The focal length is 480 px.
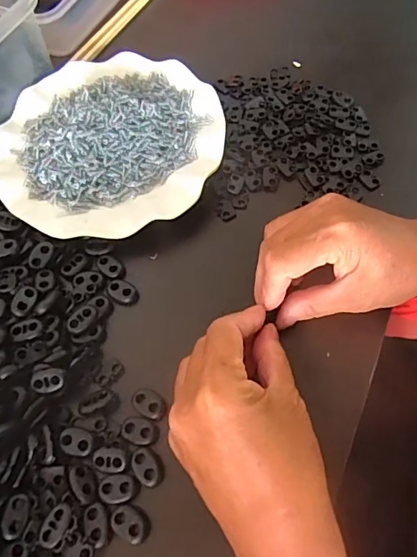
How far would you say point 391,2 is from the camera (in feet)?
1.494

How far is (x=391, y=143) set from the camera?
0.377 metres

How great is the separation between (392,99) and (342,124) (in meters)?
0.055

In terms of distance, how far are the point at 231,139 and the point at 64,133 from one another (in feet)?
0.440

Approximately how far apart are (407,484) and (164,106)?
37.8cm

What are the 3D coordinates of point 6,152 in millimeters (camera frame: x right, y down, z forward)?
(-162, -106, 401)

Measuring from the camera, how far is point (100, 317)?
35.0 cm

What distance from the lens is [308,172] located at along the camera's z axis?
0.374 metres

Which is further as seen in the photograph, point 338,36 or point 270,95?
point 338,36

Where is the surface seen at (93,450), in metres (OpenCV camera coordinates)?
(-0.065, 0.096, 0.310)

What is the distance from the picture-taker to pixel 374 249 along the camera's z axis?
27.8 cm

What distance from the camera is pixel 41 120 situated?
41.5 cm

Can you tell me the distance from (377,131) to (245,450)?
0.278 meters

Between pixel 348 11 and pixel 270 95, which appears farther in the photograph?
pixel 348 11

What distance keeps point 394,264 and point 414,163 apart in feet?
0.434

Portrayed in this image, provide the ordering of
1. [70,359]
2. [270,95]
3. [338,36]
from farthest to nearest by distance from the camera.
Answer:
[338,36], [270,95], [70,359]

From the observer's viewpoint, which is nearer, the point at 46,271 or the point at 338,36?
the point at 46,271

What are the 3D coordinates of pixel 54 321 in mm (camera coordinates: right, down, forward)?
(-100, 25, 342)

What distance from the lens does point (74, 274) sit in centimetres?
36.4

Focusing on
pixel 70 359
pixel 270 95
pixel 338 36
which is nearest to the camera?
pixel 70 359

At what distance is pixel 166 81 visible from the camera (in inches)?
16.34

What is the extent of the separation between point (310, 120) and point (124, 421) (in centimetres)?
27.1

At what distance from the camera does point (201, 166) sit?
374 millimetres
